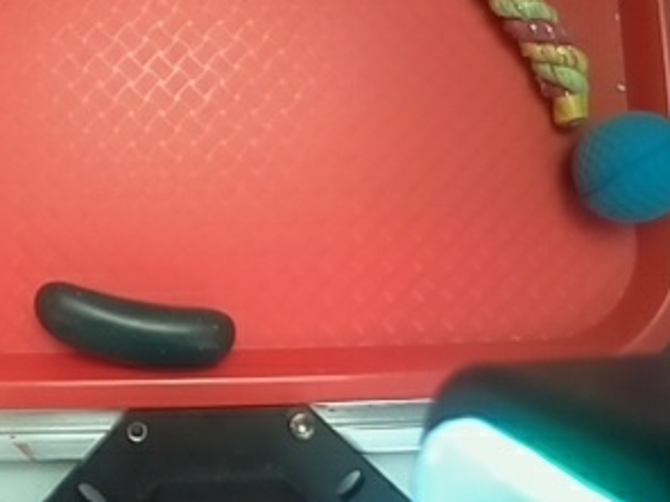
camera to point (48, 385) distance pls
Answer:
25.3 cm
Find the distance between point (580, 317) and the camera.
Answer:
32.1 cm
am i right that point (503, 240) is further from camera than point (39, 286)
Answer:
yep
I want to know how far the small knitted turquoise-blue ball at (632, 166) is from the camera.
Answer:
28.8 cm
